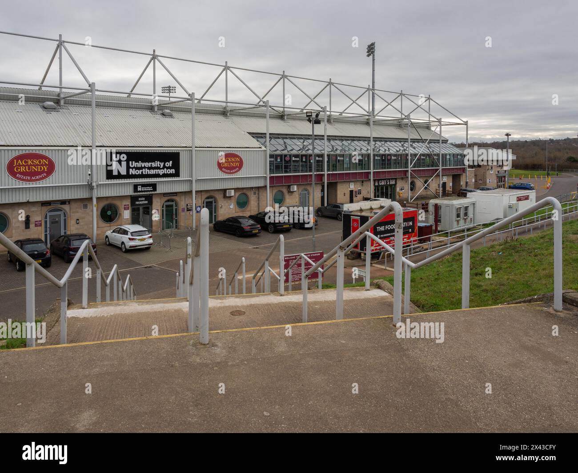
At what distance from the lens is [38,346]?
18.2 ft

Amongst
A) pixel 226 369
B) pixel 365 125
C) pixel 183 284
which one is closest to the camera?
pixel 226 369

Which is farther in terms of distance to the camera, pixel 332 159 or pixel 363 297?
pixel 332 159

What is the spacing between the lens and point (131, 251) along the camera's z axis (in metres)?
26.8

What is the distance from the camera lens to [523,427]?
3.68 m

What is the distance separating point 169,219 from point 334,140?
19552 millimetres

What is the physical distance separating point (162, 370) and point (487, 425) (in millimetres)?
2763

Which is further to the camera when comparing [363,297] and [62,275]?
[62,275]

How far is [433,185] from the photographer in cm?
5625

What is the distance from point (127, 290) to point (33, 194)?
569 inches

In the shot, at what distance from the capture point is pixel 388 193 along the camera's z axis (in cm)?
5066

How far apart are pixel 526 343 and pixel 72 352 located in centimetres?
467

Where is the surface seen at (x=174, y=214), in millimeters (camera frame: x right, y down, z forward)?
(-7687, -1468, 33000)

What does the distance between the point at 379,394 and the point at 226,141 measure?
3356 centimetres

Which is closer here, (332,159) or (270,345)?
(270,345)

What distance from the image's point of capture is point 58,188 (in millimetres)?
26547

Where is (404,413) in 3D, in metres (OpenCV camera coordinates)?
(0.91, 1.39, 3.83)

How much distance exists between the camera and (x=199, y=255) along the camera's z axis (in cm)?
527

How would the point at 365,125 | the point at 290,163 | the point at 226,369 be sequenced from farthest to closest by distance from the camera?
the point at 365,125
the point at 290,163
the point at 226,369

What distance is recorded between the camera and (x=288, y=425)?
365cm

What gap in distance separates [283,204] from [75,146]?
17472 millimetres

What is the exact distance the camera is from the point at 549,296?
6.50 m

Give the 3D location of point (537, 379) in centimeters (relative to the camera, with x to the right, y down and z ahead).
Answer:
(224, 129, 441)
